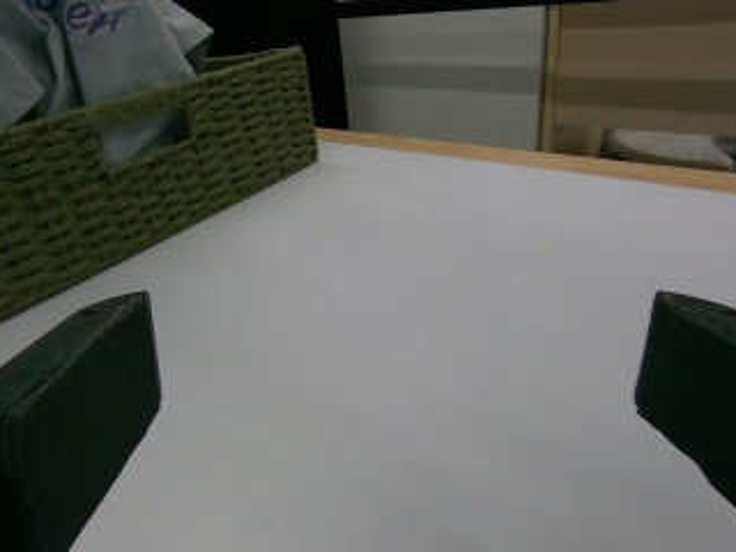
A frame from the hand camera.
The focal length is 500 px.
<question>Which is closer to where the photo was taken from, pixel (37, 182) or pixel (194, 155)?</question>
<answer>It looks like pixel (37, 182) is nearer.</answer>
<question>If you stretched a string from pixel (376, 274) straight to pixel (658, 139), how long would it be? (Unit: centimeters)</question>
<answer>Just about 183.0cm.</answer>
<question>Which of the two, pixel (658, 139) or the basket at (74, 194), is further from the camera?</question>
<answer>It's pixel (658, 139).</answer>
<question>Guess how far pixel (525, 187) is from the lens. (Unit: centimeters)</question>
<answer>That's 43.3cm.</answer>
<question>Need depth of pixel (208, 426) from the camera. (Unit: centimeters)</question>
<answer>About 23.9cm.</answer>
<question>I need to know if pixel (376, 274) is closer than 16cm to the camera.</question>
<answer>no</answer>
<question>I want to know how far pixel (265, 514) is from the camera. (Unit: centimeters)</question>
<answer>Somewhere near 19.7cm.</answer>
